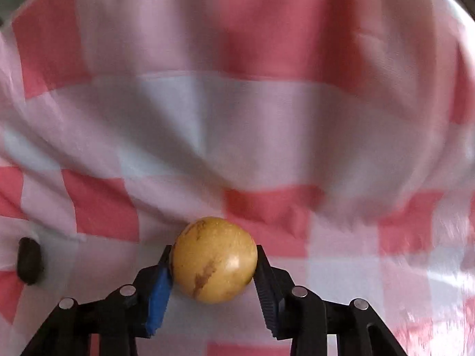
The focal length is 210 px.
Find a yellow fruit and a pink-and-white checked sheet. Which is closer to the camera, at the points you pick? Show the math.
Yellow fruit: pixel (213, 255), depth ≈ 9.2 cm
Pink-and-white checked sheet: pixel (314, 110), depth ≈ 6.7 cm
Depths: 6.7 < 9.2
Closer to the camera: pink-and-white checked sheet
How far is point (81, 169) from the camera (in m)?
0.113
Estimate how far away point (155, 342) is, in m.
0.101
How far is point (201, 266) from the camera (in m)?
0.091
